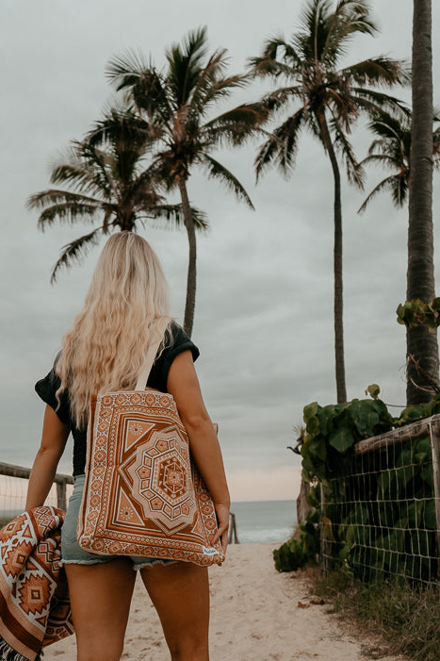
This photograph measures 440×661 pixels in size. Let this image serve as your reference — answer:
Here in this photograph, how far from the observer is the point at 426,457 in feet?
14.2

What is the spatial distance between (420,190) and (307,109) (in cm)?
1124

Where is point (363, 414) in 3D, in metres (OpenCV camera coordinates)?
(1.14, 0.67, 5.49)

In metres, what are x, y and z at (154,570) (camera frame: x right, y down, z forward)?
(-0.19, 0.70, 1.96)

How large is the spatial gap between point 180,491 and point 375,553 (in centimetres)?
356

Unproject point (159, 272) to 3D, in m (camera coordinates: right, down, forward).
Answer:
(-0.20, -0.19, 2.33)

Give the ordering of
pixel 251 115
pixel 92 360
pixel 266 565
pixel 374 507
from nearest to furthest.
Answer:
pixel 92 360 < pixel 374 507 < pixel 266 565 < pixel 251 115

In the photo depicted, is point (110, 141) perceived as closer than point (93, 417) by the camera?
No

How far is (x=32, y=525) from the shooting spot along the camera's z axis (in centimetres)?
217

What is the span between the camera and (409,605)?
12.9ft

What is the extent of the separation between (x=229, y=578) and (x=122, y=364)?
552 centimetres

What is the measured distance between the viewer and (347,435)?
5.59 metres

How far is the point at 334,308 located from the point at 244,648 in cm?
1416

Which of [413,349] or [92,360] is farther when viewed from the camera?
[413,349]

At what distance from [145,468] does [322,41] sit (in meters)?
18.9

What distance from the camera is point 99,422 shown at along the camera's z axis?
6.58ft

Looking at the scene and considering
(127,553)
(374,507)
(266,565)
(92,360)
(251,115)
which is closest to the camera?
(127,553)

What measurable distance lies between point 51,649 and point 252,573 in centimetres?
306

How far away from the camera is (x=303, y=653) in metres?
4.00

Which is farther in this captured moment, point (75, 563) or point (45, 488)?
point (45, 488)

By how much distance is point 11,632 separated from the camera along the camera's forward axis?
6.92 feet

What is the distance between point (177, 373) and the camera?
2.13 metres

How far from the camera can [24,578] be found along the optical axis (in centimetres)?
213
